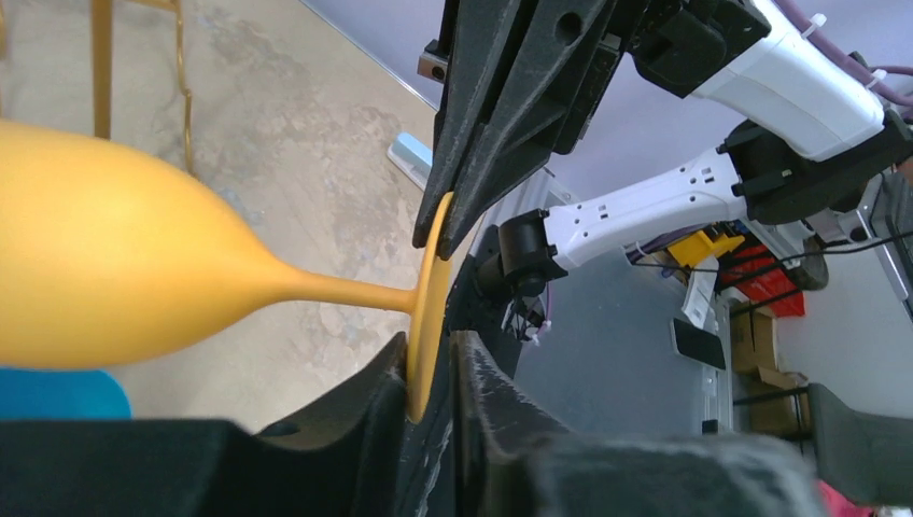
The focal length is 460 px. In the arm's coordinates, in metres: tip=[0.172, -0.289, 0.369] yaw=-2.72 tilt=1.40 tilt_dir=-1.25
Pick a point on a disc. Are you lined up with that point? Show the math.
Disc: pixel (432, 288)
Spot straight below the gripper: (249, 466)
Gap right in the picture ≈ -0.009 m (as if seen from straight overhead; perspective puts the point's pixel right of the landing spot)
Gap up in the picture ≈ 0.011 m
Picture right, in the arm's axes = (cos(yaw), sin(yaw)) = (cos(-2.72), sin(-2.72)) = (-0.912, -0.409)
Picture up, in the arm's axes = (-sin(yaw), cos(yaw)) = (0.409, -0.912)
Move = gap right × picture right + gap up × picture up = -0.009 × (-0.912, -0.409) + 0.011 × (0.409, -0.912) = (0.013, -0.006) m
Target = tip + move = (0.172, -0.289) + (0.013, -0.006) = (0.185, -0.295) m
Length of the move = √(0.013² + (-0.006)²) = 0.014 m
Lined up (within 0.02 m)? 0.014 < 0.02, so yes
